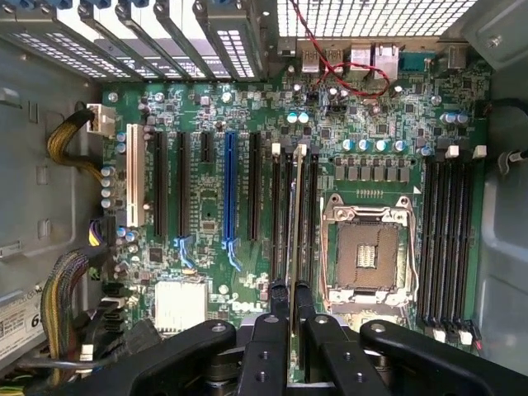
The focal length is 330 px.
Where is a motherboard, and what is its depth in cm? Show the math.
Position in the image: (241, 186)
Edges: (102, 188), (481, 200)
Apparent span = sqrt((481 - 102)**2 + (200 - 188)**2) = 379 px
True span ~ 31.6 cm
Distance from the camera = focal length * true span / apparent span = 330 * 31.6 / 379 = 27.5 cm
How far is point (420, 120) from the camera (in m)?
0.262
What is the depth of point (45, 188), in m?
0.230
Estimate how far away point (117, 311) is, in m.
0.288
